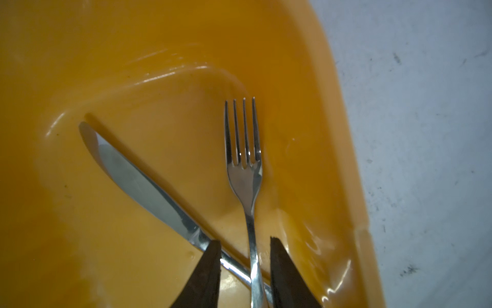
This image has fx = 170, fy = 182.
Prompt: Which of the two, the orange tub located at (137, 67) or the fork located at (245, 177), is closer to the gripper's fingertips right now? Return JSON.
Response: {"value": "fork"}

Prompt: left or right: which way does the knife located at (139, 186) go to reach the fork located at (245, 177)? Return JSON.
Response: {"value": "right"}

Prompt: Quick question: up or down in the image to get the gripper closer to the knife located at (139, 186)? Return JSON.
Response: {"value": "up"}

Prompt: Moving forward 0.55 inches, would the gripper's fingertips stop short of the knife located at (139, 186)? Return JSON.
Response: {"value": true}

